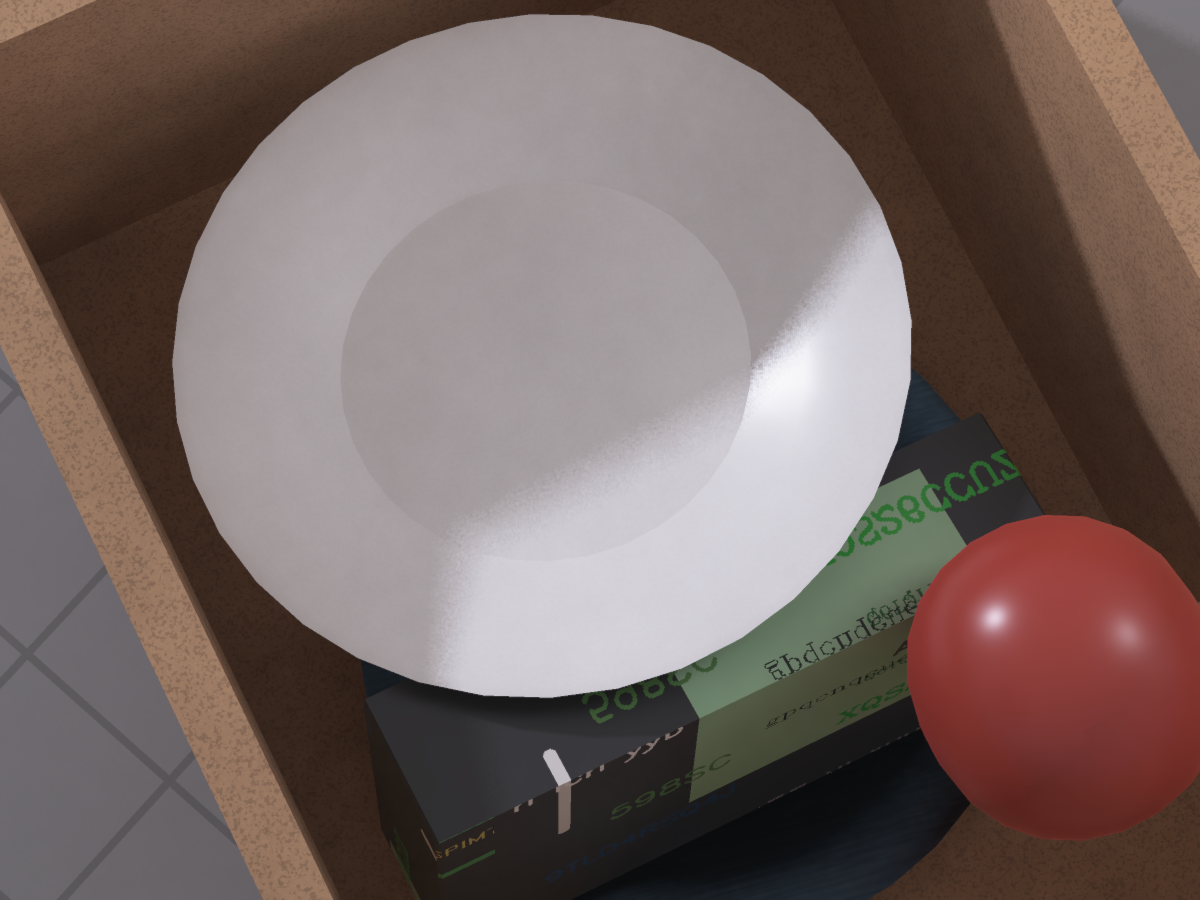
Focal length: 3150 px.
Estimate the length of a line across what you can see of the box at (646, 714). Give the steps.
Real size ≈ 15.5 cm
Edges: (385, 837), (931, 582)
Size in the image = sqrt((931 - 385)^2 + (837 - 582)^2) = 603 px
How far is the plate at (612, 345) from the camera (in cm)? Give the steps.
Real size ≈ 17.8 cm
Edges: (176, 405), (908, 305)
Size in the image = sqrt((908 - 176)^2 + (405 - 305)^2) = 739 px
Distance from the camera = focal length * real size / size in the image = 3150 * 17.8 / 739 = 75.9 cm
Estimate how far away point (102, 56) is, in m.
0.744
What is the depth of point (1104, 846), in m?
0.847
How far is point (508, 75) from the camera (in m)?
0.790
